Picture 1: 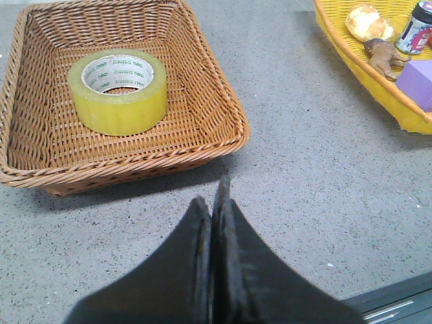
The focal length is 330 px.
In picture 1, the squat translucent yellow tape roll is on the left.
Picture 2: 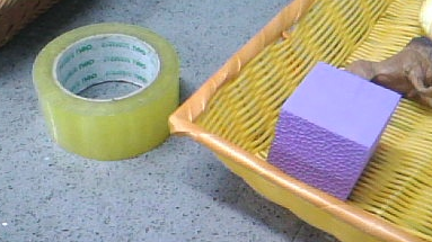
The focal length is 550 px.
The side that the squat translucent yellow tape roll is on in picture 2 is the left.
